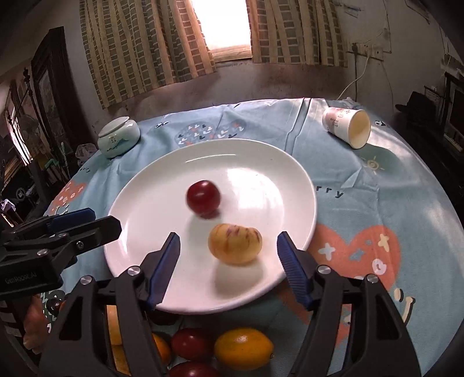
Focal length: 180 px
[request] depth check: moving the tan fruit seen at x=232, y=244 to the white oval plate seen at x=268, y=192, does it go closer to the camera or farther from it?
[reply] farther
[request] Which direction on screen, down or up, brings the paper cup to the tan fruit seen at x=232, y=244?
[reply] down
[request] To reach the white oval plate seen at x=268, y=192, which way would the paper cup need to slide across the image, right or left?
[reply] left
